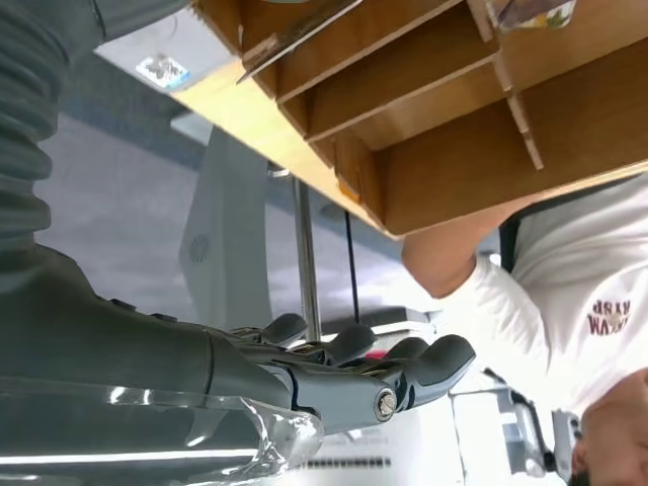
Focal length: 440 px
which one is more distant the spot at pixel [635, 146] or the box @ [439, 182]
the box @ [439, 182]
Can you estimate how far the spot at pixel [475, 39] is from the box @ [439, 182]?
about 10.7 centimetres
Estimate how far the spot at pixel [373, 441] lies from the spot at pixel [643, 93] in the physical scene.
about 647.0 centimetres
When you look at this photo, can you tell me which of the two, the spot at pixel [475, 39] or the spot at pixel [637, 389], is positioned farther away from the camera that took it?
the spot at pixel [637, 389]
